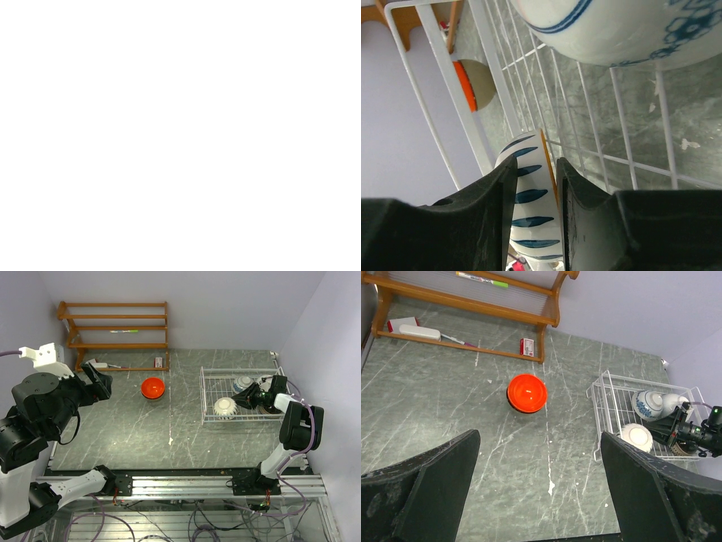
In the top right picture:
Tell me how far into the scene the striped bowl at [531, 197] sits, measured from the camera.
It's 15.0 centimetres away.
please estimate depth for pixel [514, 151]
Close to 17.0 centimetres.
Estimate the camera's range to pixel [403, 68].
About 79.4 centimetres.
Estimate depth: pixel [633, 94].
I'd say 16.5 centimetres.
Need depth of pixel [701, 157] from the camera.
Roughly 13.6 centimetres from the viewpoint.
